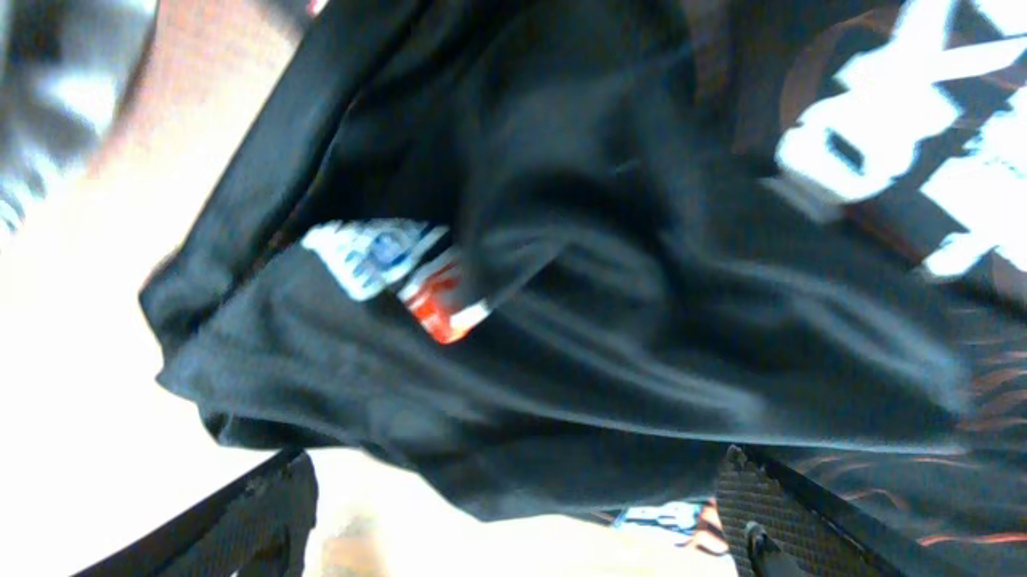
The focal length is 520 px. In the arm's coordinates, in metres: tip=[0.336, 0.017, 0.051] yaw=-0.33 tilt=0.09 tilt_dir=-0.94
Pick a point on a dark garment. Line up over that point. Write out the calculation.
Dark garment: at (703, 322)
Where the gripper would land: (500, 310)
Offset right in the image ≈ 0.058 m
Offset up in the image ≈ -0.006 m
Image right, in the arm's axes = (cos(yaw), sin(yaw)) = (cos(-0.33), sin(-0.33)) = (0.946, -0.324)
Image up, in the arm's axes = (-sin(yaw), cos(yaw)) = (0.324, 0.946)
Move = offset right × image right + offset up × image up = 0.058 × (0.946, -0.324) + (-0.006) × (0.324, 0.946) = (0.053, -0.024) m
Target = tip + move = (0.336, 0.017) + (0.053, -0.024) = (0.389, -0.007) m
Distance to move = √(0.053² + (-0.024)²) = 0.058 m
Lined up before moving (within 0.02 m)? 0.058 ≥ 0.02, so no
